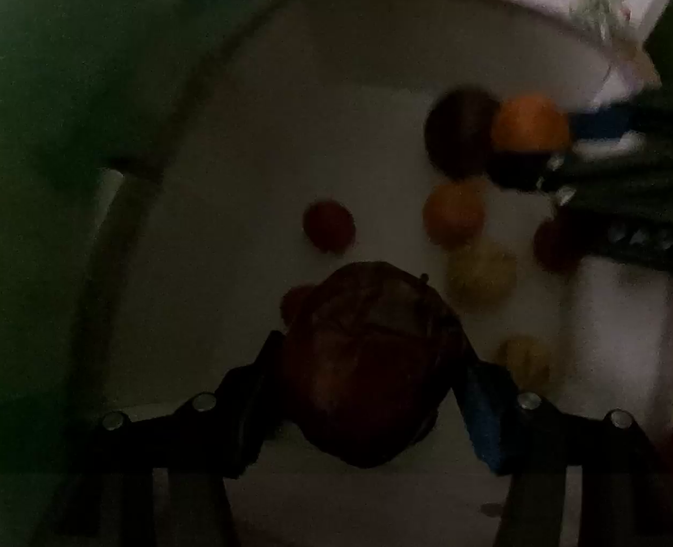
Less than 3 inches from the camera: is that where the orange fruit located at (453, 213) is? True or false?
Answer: false
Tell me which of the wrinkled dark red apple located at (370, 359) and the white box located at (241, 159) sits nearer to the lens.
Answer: wrinkled dark red apple
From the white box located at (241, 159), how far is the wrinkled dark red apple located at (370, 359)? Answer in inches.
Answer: 6.5
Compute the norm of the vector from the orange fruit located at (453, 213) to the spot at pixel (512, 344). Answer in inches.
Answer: 3.5
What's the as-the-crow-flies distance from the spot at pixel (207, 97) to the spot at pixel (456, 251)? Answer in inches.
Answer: 6.7
